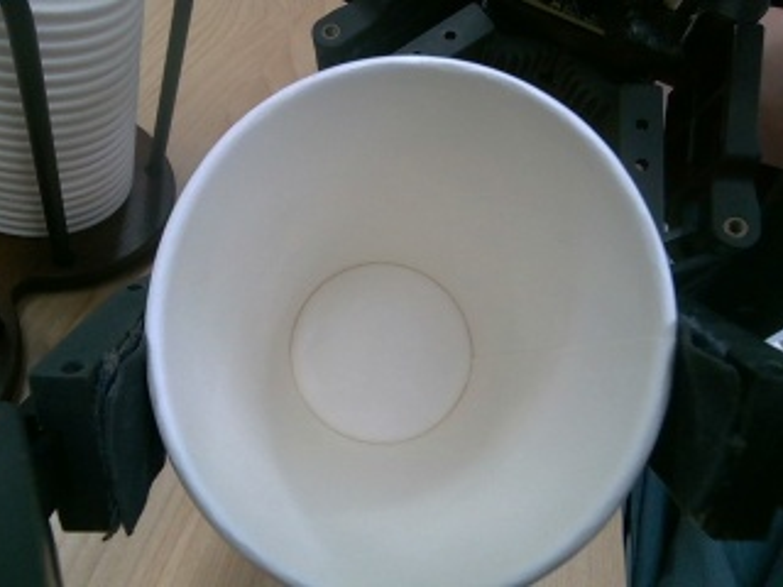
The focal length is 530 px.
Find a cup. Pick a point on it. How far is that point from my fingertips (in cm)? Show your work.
Where the fingertips would meet: at (380, 324), depth ≈ 11.2 cm
Cup: at (402, 331), depth ≈ 12.1 cm
Forward = object depth - fingertip depth = 12.1 - 11.2 = 0.9 cm
Right of the fingertips ≈ 0.6 cm
Down from the fingertips ≈ 0.2 cm
Straight-line distance = √(forward² + right² + down²) = √(0.9² + 0.6² + 0.2²) = 1.1 cm
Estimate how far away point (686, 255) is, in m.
0.126
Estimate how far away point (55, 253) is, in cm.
20.1
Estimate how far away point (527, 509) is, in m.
0.077
